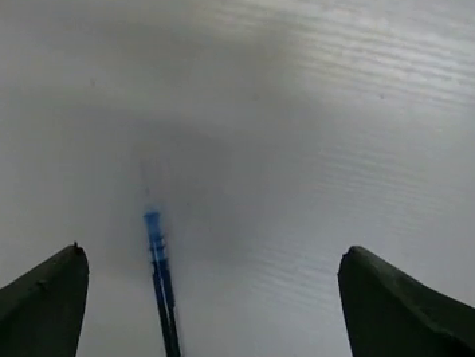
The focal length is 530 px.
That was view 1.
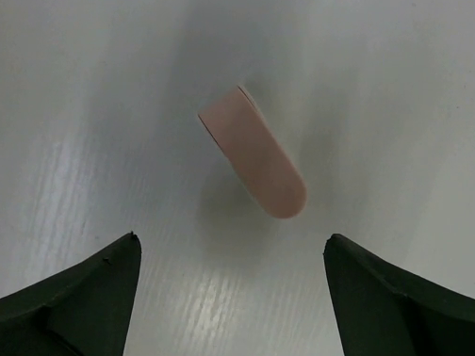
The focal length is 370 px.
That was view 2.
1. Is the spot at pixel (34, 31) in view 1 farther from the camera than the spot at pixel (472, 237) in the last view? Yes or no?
yes
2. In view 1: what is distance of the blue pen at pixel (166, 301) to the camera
28.0 centimeters
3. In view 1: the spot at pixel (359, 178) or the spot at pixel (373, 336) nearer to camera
the spot at pixel (373, 336)
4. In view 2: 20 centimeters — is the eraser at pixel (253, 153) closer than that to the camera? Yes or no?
yes
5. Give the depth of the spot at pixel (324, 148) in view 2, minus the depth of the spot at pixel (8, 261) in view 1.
-8.7 centimeters
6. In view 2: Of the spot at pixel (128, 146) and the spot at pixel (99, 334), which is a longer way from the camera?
the spot at pixel (128, 146)
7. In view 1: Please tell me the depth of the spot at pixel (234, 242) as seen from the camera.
27.3 centimeters
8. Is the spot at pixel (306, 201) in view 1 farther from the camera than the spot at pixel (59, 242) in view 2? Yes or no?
yes
